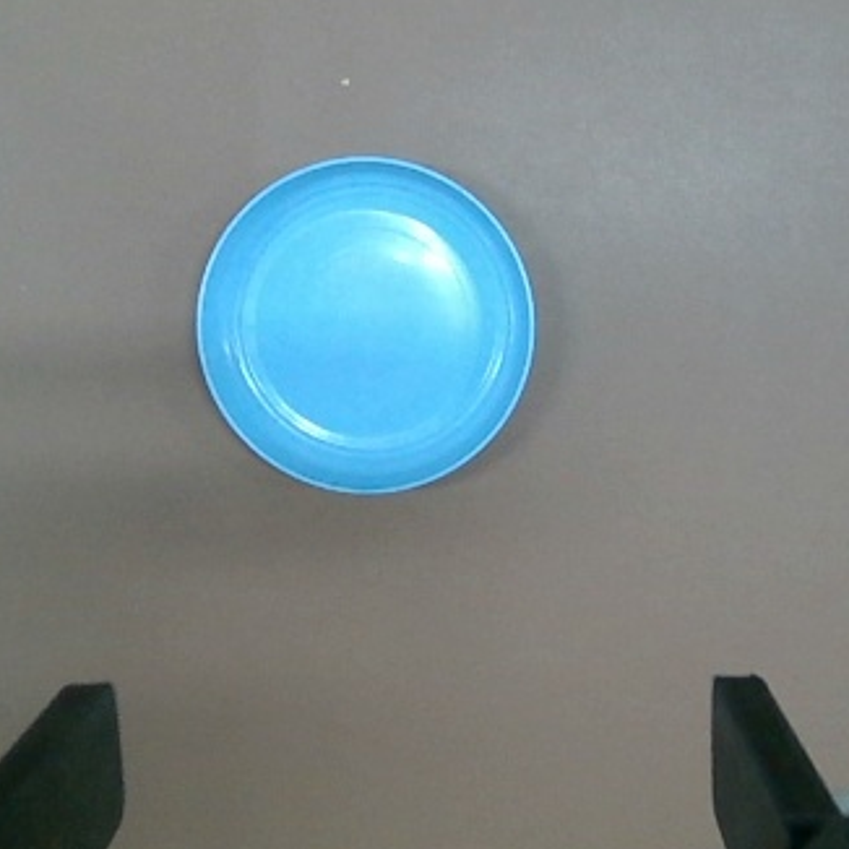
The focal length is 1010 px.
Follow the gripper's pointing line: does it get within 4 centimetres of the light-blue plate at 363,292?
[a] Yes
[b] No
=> b
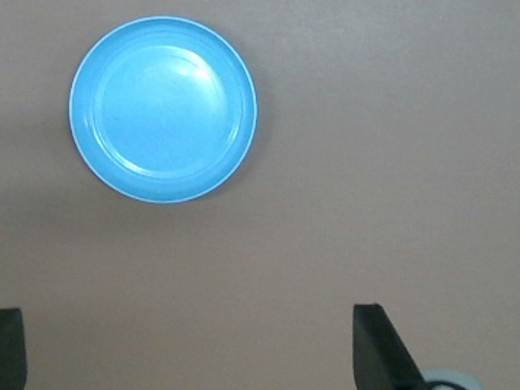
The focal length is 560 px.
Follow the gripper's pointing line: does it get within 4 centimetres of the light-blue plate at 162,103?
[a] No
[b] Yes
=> a
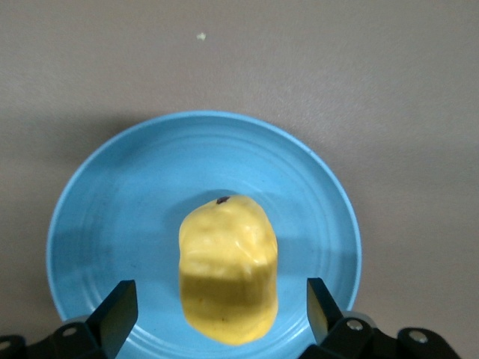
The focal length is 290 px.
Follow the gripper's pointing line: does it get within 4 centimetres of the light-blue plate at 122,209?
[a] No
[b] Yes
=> a
